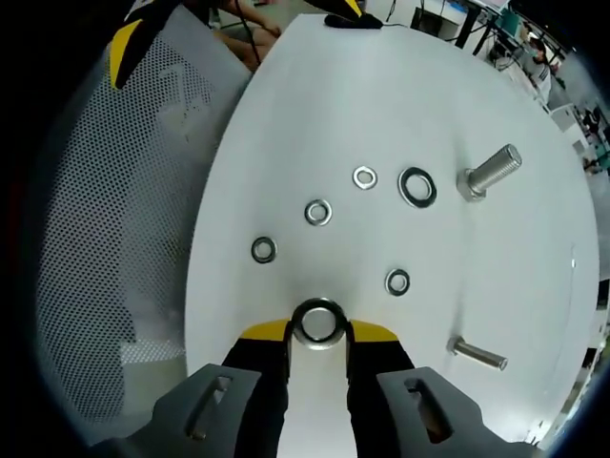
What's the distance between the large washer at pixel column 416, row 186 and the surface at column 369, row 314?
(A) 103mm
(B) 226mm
A
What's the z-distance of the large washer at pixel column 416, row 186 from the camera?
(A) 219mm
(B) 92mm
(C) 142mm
C
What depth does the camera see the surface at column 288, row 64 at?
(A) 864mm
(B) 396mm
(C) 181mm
C
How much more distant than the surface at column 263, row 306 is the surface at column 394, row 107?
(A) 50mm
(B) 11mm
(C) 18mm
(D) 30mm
D
